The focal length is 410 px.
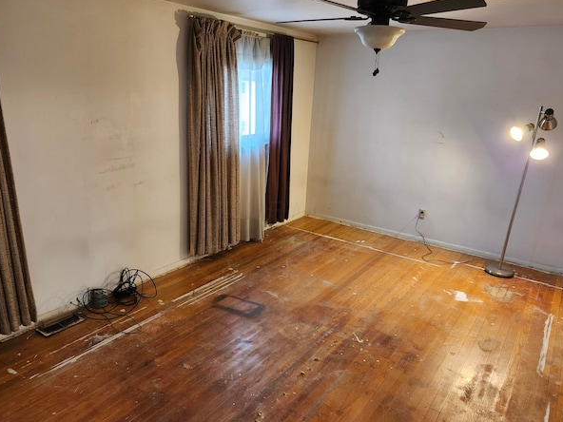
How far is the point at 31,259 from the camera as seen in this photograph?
2707mm

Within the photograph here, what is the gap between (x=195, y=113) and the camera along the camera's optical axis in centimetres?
352

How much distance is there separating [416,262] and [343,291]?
1123 millimetres

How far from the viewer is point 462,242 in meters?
4.61

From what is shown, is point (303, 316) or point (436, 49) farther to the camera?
point (436, 49)

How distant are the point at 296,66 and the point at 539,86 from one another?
8.38 ft

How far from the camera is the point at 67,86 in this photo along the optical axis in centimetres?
270

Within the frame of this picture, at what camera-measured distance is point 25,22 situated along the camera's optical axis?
7.93ft

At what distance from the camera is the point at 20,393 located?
225 cm

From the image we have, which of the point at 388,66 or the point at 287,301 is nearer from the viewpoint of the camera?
the point at 287,301

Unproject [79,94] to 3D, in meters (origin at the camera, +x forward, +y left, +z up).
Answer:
(2.78, 1.39, 0.80)

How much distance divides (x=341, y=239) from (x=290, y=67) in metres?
2.08

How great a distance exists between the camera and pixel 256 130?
4312mm

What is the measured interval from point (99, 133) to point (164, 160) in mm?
637

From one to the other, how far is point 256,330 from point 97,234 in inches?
55.7

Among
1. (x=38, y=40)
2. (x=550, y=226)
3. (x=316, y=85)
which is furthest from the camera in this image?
(x=316, y=85)

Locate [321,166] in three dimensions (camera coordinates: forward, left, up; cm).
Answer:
(545, -54, 59)

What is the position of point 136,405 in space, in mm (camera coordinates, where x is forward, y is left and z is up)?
(2221, 797, -1068)

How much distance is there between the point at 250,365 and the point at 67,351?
1.20 metres

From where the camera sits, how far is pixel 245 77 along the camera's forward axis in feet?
13.4

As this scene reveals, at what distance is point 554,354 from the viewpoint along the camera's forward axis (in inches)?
112

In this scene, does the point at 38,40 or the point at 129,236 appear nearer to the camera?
the point at 38,40

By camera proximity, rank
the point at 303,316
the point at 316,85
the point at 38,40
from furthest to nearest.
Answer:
the point at 316,85 → the point at 303,316 → the point at 38,40
